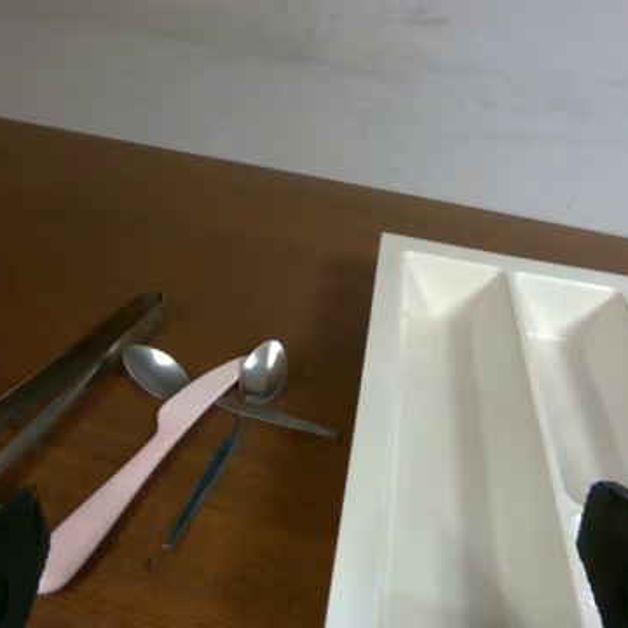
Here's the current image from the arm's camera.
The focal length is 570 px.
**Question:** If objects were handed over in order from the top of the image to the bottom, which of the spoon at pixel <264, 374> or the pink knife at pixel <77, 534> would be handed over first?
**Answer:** the spoon

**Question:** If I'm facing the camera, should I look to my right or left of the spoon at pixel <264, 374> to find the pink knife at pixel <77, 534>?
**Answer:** right

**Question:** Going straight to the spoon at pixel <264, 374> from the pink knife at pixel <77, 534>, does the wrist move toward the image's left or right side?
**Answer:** right

